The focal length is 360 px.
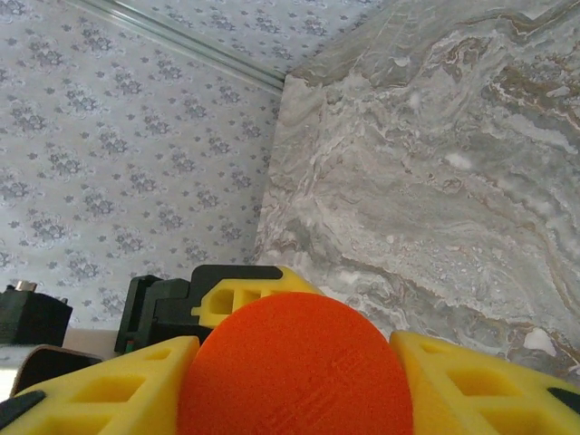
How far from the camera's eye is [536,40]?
12.53 inches

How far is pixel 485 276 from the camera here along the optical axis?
314mm

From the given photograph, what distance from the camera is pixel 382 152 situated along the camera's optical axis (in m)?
0.46

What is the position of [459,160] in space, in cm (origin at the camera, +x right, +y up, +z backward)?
(17.2, 5.8, -36.1)

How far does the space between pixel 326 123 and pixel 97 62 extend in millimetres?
431

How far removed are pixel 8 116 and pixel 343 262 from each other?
0.58 meters

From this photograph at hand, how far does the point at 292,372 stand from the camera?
7.4 cm

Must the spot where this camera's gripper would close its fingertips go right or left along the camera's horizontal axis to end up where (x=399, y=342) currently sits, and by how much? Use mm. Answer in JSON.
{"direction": "right", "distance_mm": 25}

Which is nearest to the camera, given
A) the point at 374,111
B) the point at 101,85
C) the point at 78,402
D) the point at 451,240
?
the point at 78,402

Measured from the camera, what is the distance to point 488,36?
1.183 feet

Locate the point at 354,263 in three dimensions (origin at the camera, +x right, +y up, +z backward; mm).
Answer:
(83, -59, -461)

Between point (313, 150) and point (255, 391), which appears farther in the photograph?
point (313, 150)

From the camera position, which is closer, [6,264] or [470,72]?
[470,72]

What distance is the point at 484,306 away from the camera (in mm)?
309

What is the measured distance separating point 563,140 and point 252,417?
32.8cm

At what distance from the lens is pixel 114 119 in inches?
25.55

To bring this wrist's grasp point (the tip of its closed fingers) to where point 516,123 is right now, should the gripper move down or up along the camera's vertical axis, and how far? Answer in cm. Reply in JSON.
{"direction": "up", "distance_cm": 12.1}

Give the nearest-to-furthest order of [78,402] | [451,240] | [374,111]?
1. [78,402]
2. [451,240]
3. [374,111]

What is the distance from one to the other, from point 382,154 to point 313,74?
11.32 inches

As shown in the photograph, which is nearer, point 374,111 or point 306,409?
point 306,409

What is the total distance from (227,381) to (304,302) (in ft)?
0.08

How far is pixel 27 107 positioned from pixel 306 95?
0.48 metres

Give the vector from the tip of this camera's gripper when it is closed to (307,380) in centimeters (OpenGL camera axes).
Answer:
(0.2, 0.2, 2.0)

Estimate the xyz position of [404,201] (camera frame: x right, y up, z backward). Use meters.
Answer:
(0.132, 0.019, -0.410)

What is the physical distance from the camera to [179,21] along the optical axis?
2.196 feet

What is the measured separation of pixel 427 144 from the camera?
399mm

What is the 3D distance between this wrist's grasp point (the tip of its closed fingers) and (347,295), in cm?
37.9
